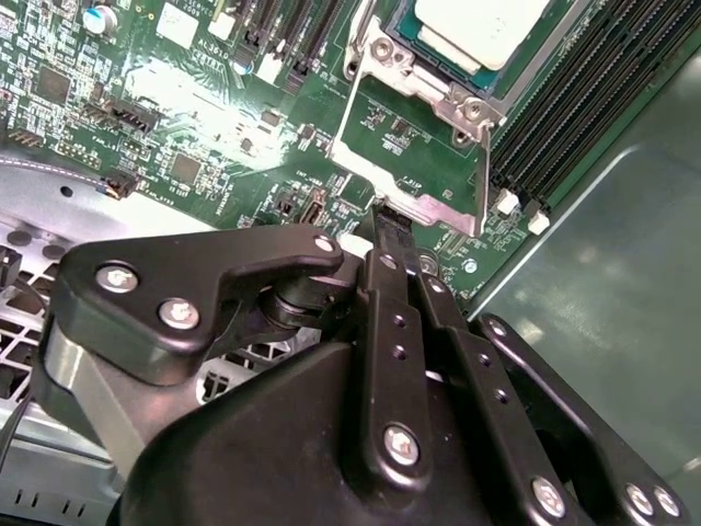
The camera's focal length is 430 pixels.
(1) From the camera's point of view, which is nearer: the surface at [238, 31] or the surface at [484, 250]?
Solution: the surface at [238, 31]
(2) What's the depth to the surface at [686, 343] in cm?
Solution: 13.7cm
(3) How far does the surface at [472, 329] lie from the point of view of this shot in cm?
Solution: 12.0cm
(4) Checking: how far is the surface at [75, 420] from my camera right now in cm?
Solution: 7.7cm
